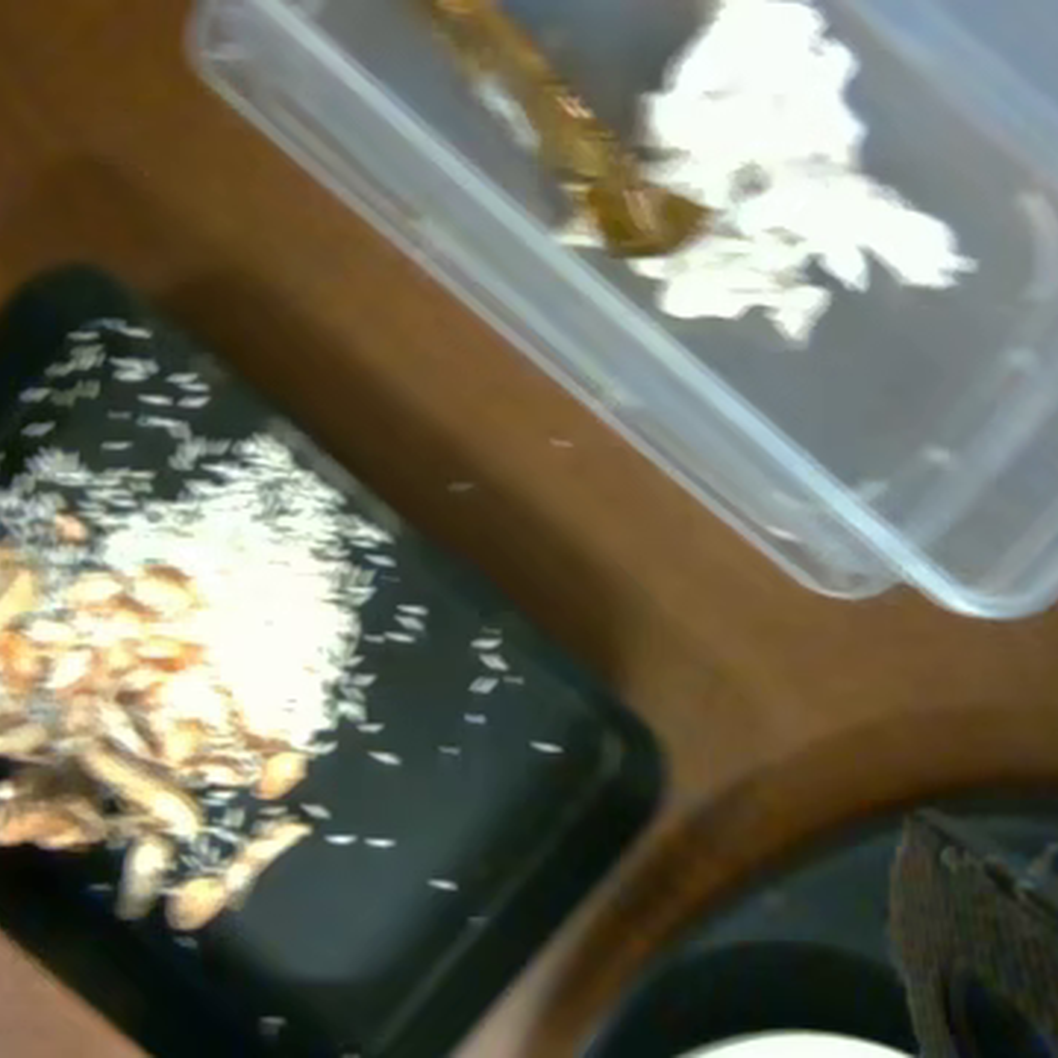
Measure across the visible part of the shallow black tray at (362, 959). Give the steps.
Actual size ≈ 19.3 cm
Edges: (12, 934), (377, 504)
Size in pixels = √((377 - 12)² + (934 - 504)²) = 564 px
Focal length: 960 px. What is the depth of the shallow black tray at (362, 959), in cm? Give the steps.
Depth = focal length × actual size / size in pixels = 960 × 19.3 / 564 = 32.9 cm
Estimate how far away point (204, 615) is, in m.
0.34
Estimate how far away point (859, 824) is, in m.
0.35
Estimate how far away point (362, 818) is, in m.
0.34
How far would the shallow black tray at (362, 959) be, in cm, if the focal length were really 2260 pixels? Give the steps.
Depth = focal length × actual size / size in pixels = 2260 × 19.3 / 564 = 77.3 cm
